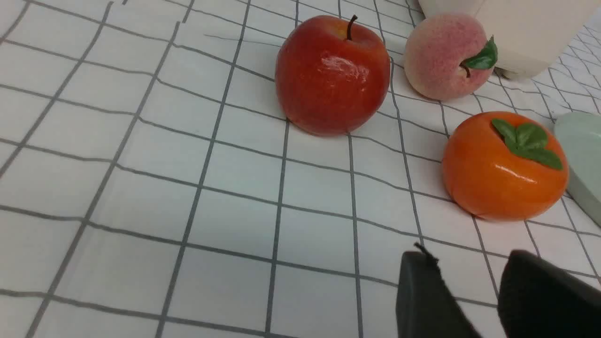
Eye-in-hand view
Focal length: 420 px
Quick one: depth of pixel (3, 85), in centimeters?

24.2 cm

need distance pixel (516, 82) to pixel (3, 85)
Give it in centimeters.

48.4 cm

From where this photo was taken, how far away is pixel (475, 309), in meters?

0.252 m

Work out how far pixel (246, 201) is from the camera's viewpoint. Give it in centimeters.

24.7 cm

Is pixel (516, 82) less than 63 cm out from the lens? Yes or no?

Yes

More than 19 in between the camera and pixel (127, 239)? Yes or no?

No

